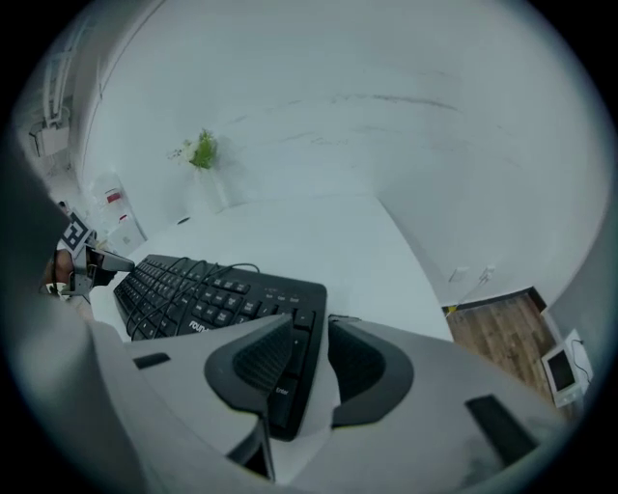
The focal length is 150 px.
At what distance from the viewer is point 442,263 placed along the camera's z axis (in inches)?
23.84

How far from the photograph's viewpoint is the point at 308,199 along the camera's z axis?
1.675 feet

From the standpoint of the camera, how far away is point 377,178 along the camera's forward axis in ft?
1.456

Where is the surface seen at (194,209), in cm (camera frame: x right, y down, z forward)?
(-60.8, -18.7, 63.4)

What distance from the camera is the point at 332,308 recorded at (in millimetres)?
170

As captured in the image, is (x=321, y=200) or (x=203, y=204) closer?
(x=321, y=200)

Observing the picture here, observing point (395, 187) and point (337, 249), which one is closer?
point (337, 249)

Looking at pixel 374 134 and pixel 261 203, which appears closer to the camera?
pixel 374 134

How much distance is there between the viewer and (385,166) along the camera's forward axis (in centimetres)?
41.6

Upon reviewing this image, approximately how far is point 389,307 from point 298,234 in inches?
9.00

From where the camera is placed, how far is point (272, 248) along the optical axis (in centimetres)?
29.4

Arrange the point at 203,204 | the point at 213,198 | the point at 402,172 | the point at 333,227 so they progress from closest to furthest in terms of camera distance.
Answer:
the point at 333,227
the point at 402,172
the point at 213,198
the point at 203,204

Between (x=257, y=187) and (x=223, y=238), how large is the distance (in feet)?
0.886

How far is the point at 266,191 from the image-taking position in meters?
0.536

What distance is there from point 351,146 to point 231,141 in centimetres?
43.6

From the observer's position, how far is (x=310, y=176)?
480 mm

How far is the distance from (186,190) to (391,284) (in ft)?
2.960

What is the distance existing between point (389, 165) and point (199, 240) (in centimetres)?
64.7

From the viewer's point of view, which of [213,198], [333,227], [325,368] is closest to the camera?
[325,368]

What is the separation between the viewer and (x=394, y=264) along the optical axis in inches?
8.30

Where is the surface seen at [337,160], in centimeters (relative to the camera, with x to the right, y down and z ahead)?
(8.8, -28.0, 43.6)

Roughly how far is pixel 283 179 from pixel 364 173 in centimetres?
28.6

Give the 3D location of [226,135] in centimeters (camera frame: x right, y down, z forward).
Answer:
(-31.7, -41.4, 42.6)
